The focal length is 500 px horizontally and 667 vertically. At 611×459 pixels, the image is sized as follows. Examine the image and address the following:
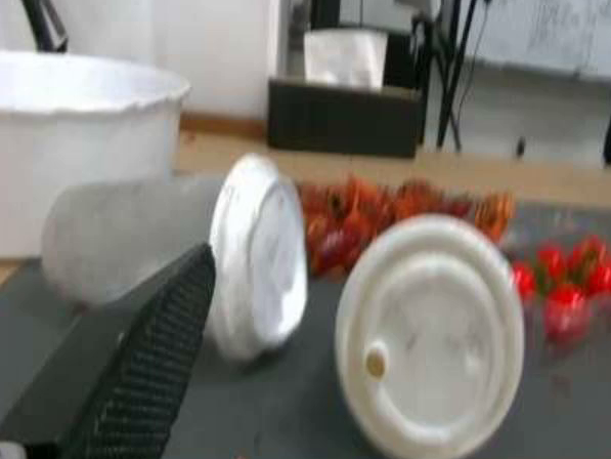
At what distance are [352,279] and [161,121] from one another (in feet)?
0.823

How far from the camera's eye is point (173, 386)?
0.107 m

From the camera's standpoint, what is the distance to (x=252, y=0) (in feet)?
2.466

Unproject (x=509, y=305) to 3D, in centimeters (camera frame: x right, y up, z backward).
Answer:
(9.3, -2.6, -21.7)

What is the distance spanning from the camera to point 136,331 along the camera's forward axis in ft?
0.310

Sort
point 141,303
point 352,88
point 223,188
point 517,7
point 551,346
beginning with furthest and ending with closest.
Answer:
1. point 517,7
2. point 352,88
3. point 551,346
4. point 223,188
5. point 141,303

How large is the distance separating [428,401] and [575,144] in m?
3.164

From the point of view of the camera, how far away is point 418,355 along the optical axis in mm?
223

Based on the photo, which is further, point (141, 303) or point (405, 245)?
point (405, 245)

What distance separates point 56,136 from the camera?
1.192 feet

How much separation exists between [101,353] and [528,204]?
2.059 feet

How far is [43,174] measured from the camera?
1.223 ft

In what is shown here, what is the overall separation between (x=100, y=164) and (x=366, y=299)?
24.9cm

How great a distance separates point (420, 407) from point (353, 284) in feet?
0.172

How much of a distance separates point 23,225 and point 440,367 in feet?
1.028

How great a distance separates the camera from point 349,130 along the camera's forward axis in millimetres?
734

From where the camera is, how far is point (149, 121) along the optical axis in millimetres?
409

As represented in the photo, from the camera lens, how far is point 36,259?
1.317 ft

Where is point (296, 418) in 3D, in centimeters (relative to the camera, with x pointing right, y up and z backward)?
(-0.4, -7.6, -27.2)

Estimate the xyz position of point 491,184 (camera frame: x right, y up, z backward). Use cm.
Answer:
(26.6, 4.7, -68.0)

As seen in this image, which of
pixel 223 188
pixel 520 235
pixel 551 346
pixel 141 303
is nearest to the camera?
pixel 141 303

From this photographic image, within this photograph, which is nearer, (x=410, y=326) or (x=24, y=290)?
(x=410, y=326)
